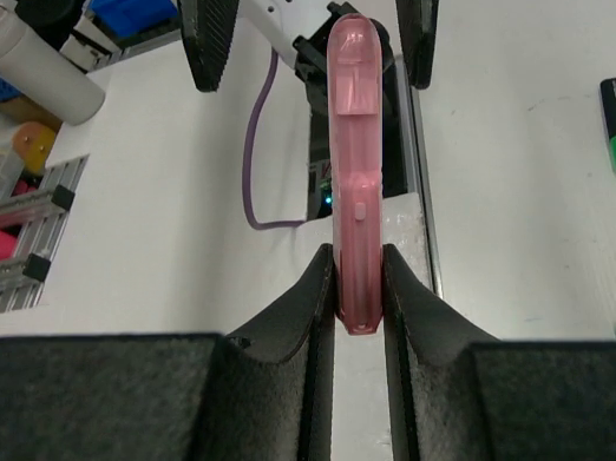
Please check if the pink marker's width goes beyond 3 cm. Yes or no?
No

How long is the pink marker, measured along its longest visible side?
~7.9 cm

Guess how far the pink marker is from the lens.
~11.1 cm

